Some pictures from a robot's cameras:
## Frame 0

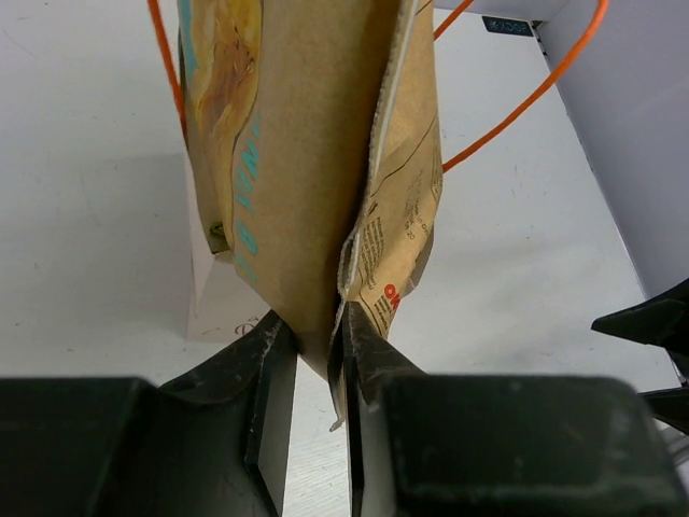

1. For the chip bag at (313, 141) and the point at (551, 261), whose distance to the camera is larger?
the point at (551, 261)
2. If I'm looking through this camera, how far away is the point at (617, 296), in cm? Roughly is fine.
roughly 62 centimeters
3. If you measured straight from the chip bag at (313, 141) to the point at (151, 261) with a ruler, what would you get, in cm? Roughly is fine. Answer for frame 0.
roughly 37 centimeters
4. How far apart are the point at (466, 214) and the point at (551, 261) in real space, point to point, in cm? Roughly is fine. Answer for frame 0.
roughly 15 centimeters
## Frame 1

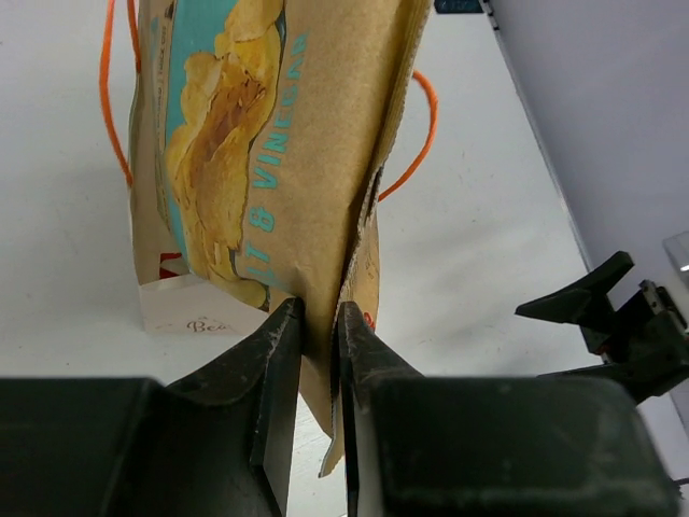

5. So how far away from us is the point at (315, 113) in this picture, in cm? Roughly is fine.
roughly 13 centimeters
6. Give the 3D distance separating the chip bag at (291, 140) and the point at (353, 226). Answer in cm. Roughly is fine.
roughly 3 centimeters
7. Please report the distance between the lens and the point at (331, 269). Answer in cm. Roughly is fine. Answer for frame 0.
roughly 11 centimeters
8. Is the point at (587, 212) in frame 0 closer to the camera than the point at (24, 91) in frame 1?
no
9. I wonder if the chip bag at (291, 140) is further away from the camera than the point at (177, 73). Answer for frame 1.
no
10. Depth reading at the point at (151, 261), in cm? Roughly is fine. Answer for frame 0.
roughly 41 centimeters
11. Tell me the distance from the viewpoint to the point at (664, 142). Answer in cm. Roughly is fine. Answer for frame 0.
roughly 64 centimeters
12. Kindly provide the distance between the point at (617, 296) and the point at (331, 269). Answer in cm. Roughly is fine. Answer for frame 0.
roughly 67 centimeters
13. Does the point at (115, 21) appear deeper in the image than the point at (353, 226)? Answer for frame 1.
yes
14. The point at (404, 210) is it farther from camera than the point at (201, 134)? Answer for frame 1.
yes
